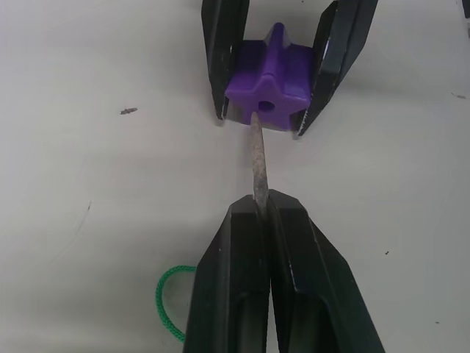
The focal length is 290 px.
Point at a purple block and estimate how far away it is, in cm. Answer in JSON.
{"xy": [269, 82], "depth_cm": 10.3}
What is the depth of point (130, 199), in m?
0.109
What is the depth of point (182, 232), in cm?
10.4
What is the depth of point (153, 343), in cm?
8.9
